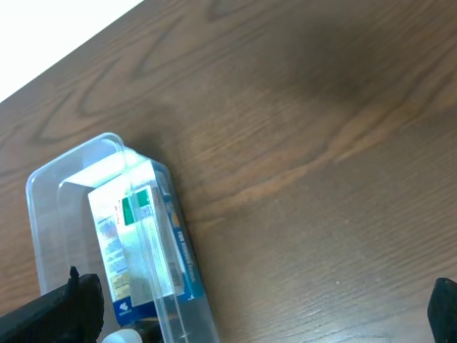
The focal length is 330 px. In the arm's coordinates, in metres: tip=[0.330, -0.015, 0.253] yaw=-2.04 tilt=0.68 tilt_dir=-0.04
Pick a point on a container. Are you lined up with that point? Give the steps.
Container: at (101, 161)
Spot straight below the gripper: (347, 260)
Offset right in the picture ≈ -0.257 m
Offset up in the picture ≈ 0.105 m
Picture right, in the arm's axes = (cos(yaw), sin(yaw)) = (cos(-2.04), sin(-2.04)) = (-0.452, -0.892)
Picture up, in the arm's axes = (-sin(yaw), cos(yaw)) = (0.892, -0.452)
Move = offset right × picture right + offset up × picture up = -0.257 × (-0.452, -0.892) + 0.105 × (0.892, -0.452) = (0.210, 0.182) m
New position = tip + move = (0.330, -0.015) + (0.210, 0.182) = (0.540, 0.167) m
Length of the move = √(0.210² + 0.182²) = 0.278 m
Lined up (within 0.02 m)? 0.278 ≥ 0.02, so no
